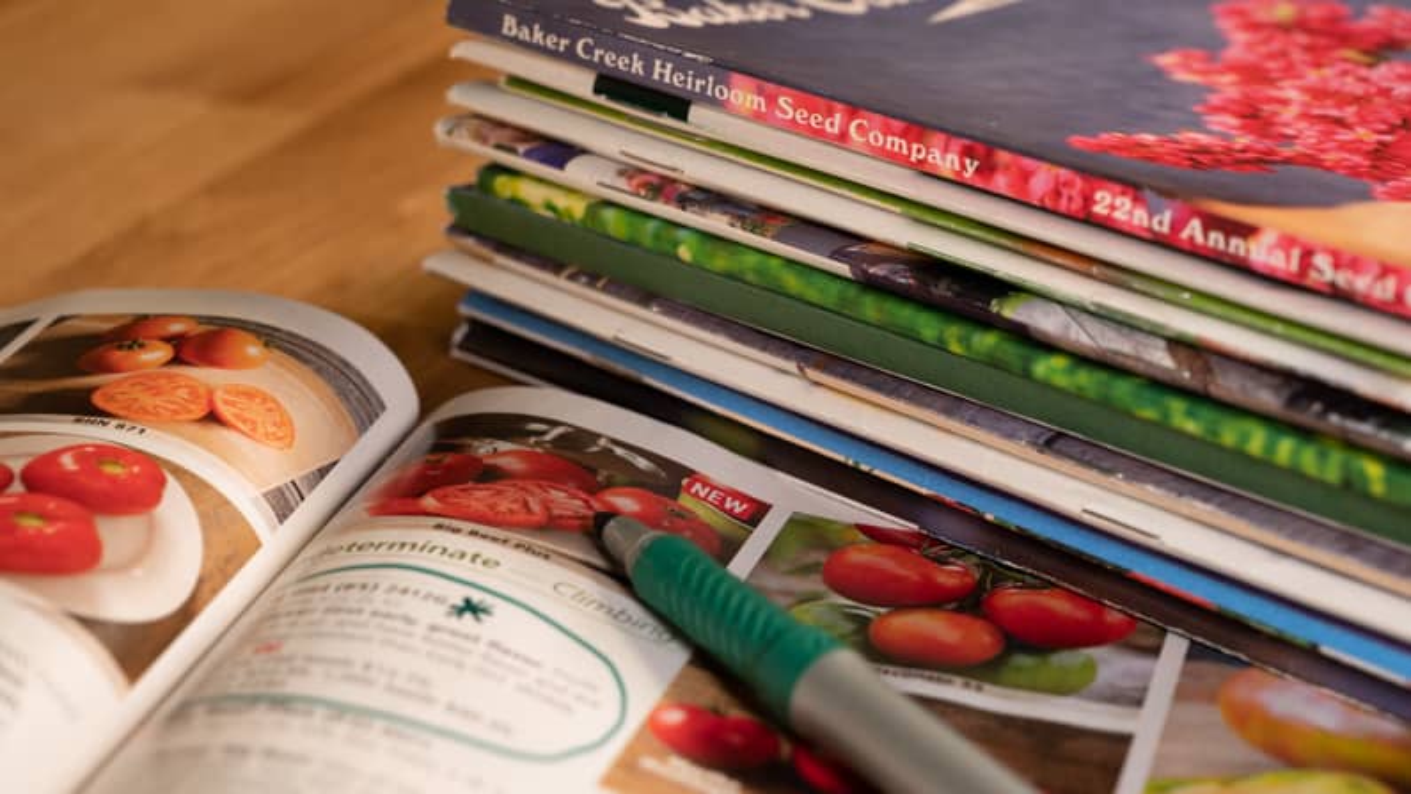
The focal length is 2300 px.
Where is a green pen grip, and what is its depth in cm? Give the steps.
Position in the image: (728, 619)
Endpoints: (641, 551), (801, 674)
Span in the image = √((801 - 641)² + (674 - 551)²) = 202 px
Real span ≈ 2.8 cm
Distance from the camera = focal length × real span / span in the image = 2300 × 2.8 / 202 = 31.9 cm
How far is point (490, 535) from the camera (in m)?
0.34
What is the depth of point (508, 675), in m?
0.31
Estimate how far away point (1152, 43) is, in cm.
36.9
